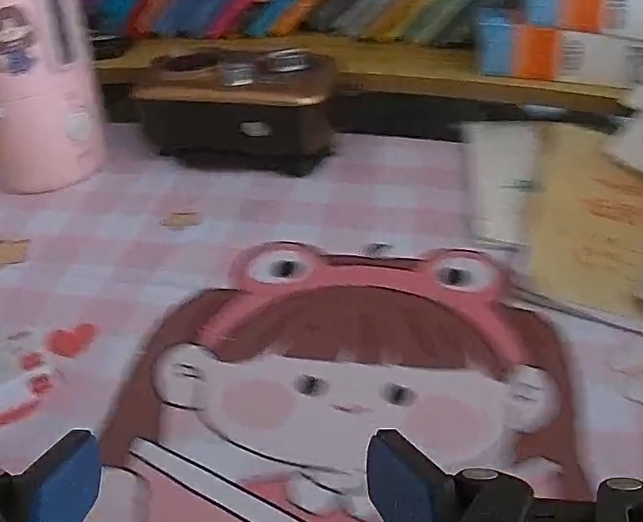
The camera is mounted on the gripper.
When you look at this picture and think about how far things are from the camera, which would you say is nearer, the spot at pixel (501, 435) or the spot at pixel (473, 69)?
The spot at pixel (501, 435)
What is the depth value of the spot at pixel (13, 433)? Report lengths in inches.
About 9.6 inches
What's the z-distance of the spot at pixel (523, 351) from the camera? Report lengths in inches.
About 11.0 inches
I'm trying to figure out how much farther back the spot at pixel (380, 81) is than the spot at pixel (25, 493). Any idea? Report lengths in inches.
About 14.3 inches
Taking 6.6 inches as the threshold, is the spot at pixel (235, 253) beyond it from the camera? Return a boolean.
True
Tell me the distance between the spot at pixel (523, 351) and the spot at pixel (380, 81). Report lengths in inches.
About 9.6 inches
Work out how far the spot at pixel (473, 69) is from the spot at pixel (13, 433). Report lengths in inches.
About 14.9 inches
